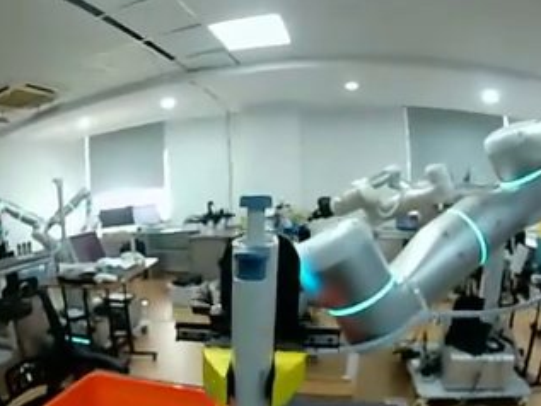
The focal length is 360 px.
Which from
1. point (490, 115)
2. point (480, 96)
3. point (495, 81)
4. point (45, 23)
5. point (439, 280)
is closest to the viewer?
point (439, 280)

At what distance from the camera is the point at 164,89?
4.022 meters

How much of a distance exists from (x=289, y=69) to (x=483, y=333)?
3.086 meters

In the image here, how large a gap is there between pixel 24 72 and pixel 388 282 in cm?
372.6

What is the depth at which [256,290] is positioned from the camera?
0.185 m

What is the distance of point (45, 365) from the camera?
1152 mm

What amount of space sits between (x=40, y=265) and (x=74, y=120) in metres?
2.465

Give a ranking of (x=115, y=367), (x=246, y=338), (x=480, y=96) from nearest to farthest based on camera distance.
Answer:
(x=246, y=338), (x=115, y=367), (x=480, y=96)

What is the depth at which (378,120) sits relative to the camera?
5.079 metres

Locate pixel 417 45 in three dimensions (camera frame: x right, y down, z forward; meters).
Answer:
(1.457, -1.619, 3.143)

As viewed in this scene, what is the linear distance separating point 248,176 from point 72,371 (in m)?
4.329

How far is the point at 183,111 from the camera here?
17.042ft

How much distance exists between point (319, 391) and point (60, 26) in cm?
300.7

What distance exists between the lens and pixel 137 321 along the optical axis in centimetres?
293.2

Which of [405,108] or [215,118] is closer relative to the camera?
[405,108]

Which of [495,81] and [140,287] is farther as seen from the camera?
[140,287]

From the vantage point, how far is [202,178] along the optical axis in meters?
5.550

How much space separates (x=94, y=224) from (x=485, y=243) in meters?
3.421

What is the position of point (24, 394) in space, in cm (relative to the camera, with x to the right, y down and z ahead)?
(-104.4, 77.3, 111.7)

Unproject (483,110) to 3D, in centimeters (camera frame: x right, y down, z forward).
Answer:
(315.7, -155.1, 461.9)

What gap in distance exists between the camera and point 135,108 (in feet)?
15.110

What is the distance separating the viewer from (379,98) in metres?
4.712
